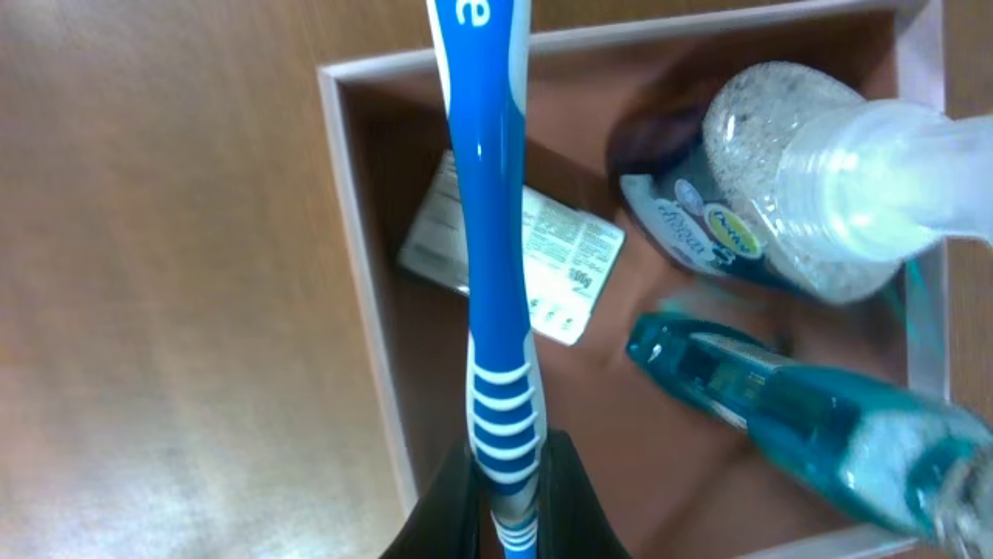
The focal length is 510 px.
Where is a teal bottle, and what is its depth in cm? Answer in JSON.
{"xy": [888, 449], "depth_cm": 12.7}
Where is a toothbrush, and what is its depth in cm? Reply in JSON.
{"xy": [481, 28], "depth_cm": 7.1}
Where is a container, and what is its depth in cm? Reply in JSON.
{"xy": [698, 502], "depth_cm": 27.2}
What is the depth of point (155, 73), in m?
0.217
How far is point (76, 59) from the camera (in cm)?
21.2
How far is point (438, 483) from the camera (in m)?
0.073
